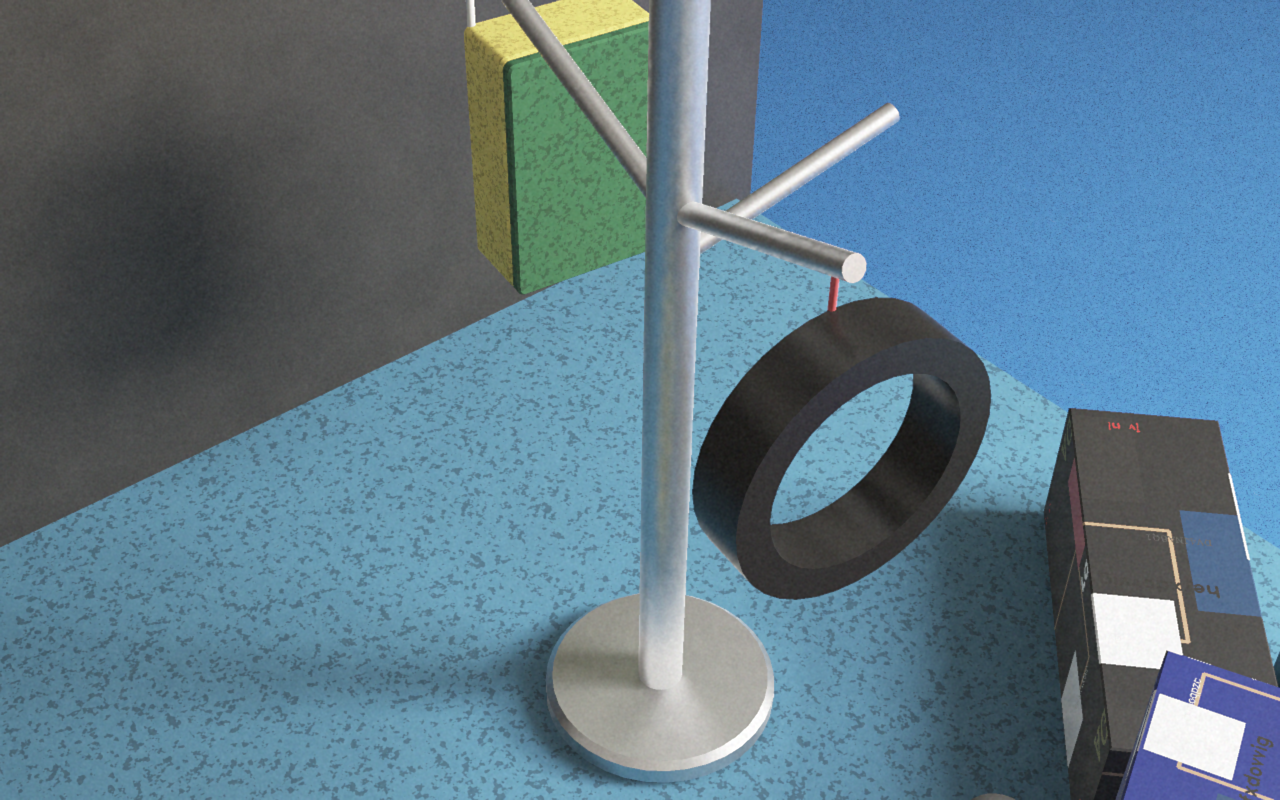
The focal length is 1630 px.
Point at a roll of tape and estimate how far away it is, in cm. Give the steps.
Location: (799, 406)
Edge pixels: (728, 558), (952, 334)
Apparent size = √((952 − 728)² + (558 − 334)²) = 317 px
Actual size ≈ 9.7 cm
Distance from the camera = focal length × actual size / apparent size = 1630 × 9.7 / 317 = 49.9 cm
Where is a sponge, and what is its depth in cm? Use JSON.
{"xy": [549, 146], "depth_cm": 66.0}
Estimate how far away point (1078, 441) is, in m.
0.755
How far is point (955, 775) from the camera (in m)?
0.698
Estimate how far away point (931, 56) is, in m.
2.463
